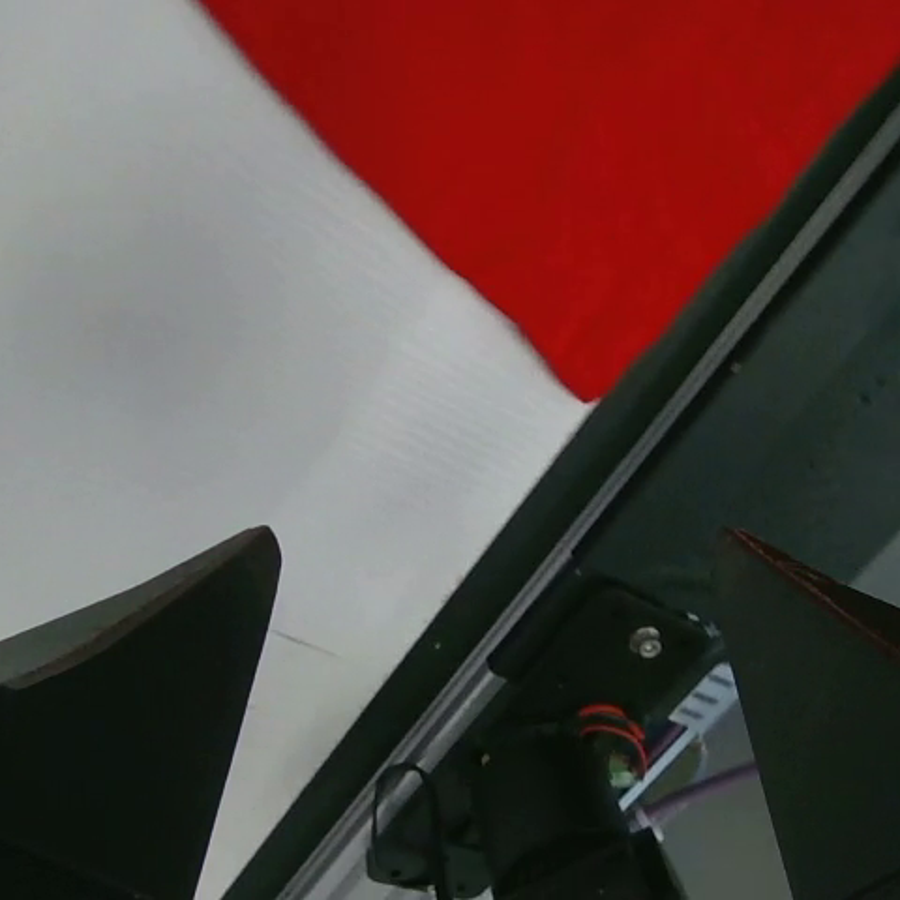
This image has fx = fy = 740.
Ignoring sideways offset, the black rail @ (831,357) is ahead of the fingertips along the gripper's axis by 13.0 cm.
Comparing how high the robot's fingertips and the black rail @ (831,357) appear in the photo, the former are lower.
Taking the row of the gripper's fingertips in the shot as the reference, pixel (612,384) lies above it.
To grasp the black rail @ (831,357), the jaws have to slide right.
